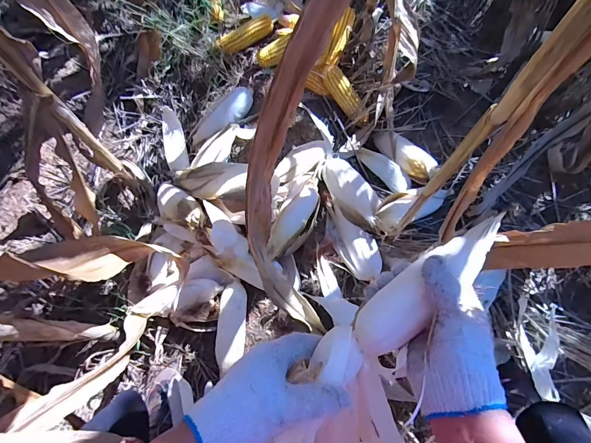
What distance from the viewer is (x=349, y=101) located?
832 millimetres

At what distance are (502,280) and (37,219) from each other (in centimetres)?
105.7

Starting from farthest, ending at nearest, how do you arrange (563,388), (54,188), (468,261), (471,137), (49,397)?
1. (54,188)
2. (563,388)
3. (49,397)
4. (471,137)
5. (468,261)

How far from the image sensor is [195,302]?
2.161 feet

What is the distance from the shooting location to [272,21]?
35.29 inches

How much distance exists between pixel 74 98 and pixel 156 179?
35.3 cm

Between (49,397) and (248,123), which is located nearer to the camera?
(49,397)

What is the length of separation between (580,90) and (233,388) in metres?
0.981

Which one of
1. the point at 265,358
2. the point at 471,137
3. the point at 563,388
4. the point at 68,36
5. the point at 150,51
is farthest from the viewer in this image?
the point at 150,51

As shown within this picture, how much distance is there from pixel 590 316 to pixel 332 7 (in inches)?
33.07

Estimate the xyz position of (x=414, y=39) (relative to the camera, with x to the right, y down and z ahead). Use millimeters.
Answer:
(247, -380, 671)

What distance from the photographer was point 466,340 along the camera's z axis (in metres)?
0.263

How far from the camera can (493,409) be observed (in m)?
0.242

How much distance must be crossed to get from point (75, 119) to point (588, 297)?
42.52 inches

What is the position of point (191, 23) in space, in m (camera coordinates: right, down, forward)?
(-0.273, -0.520, 0.847)

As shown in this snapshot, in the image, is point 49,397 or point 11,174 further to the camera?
point 11,174

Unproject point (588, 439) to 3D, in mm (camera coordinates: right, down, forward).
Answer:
(375, 279, 412)

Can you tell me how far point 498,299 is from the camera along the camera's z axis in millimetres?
687

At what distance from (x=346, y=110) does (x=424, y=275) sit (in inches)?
25.51

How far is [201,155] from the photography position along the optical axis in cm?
78.4

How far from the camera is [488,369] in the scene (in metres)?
0.259

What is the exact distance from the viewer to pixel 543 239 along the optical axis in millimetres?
349

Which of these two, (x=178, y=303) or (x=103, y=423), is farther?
(x=178, y=303)
